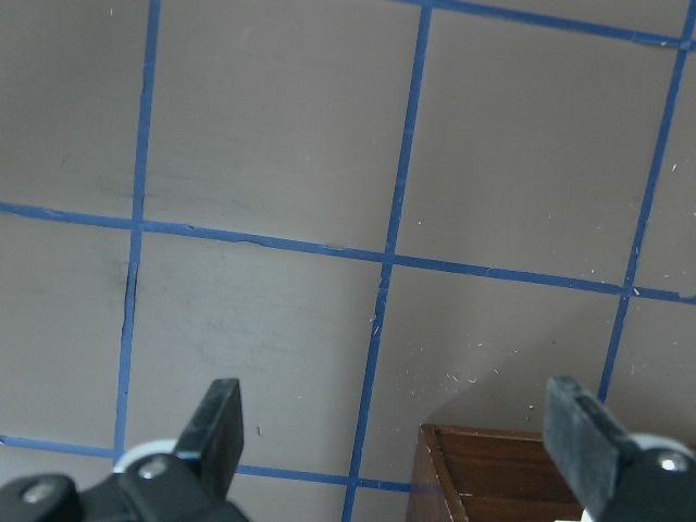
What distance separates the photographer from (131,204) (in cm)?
47.2

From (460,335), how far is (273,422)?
0.21m

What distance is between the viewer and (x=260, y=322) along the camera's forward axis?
0.49 metres

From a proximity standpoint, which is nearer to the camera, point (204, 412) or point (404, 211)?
point (204, 412)

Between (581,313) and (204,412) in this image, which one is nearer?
(204,412)

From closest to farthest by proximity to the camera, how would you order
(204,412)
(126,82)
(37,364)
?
(204,412) < (126,82) < (37,364)

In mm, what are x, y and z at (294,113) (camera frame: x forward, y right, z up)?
(465, -57, 133)

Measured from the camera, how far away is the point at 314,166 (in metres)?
0.47

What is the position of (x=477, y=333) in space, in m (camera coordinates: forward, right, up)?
(0.502, 0.120, -0.073)

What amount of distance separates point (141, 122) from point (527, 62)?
35.6cm

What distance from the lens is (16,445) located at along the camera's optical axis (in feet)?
1.65

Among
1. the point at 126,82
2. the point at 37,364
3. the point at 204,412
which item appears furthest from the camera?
the point at 37,364

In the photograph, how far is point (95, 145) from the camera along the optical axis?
1.519ft

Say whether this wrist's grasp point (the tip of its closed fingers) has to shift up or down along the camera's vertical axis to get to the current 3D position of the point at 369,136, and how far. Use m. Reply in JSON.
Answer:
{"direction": "up", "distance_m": 0.152}

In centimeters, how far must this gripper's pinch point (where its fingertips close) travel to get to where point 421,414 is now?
37.7

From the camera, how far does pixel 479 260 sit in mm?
491

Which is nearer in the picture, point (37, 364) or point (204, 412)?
point (204, 412)

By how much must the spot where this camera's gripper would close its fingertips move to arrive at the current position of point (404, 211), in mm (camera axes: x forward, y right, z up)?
(323, 34, 84)

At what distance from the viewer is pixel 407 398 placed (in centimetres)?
51.0

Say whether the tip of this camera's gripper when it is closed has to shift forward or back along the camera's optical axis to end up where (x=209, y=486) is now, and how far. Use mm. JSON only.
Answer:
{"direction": "back", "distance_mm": 51}

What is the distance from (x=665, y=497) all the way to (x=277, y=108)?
1.426 feet

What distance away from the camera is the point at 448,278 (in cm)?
49.3

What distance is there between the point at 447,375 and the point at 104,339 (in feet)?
1.10

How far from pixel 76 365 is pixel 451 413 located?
1.222 feet

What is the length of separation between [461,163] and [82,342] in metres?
0.40

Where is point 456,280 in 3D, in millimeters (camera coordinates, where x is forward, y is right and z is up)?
(494, 97, -20)

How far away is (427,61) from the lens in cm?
46.2
